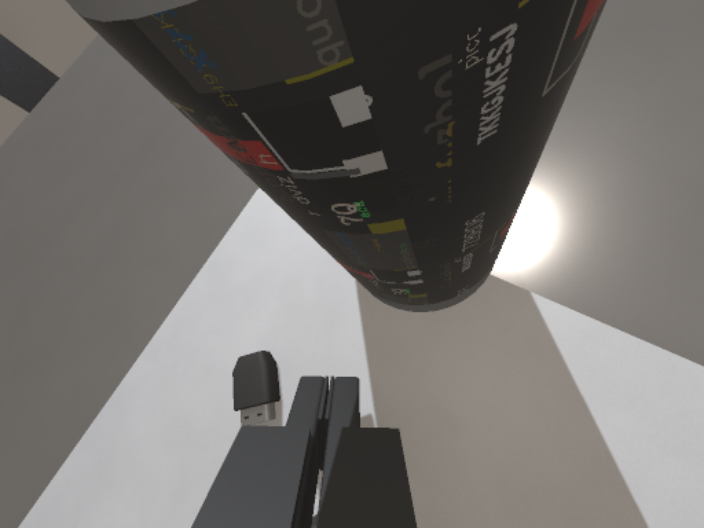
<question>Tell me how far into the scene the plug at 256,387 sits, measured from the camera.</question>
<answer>11.9 cm.</answer>
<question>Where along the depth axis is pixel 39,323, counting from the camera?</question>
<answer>20.6 cm.</answer>
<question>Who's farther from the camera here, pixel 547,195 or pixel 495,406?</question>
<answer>Pixel 547,195.</answer>
